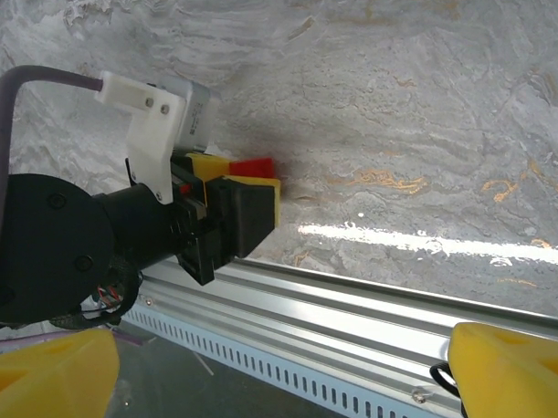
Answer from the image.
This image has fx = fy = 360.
<question>Which is nearer to us in this shot, the surface at (482, 36) or the surface at (331, 25)?</question>
<answer>surface at (482, 36)</answer>
<question>the depth at the surface at (552, 331), in inches?</question>
<answer>8.7</answer>
<question>Find the depth of the surface at (280, 260). (Unit: inches)</question>
<answer>13.1</answer>
<question>Please give distance of the surface at (458, 219) from the surface at (482, 36). (Unit: inches)</question>
<answer>4.4</answer>
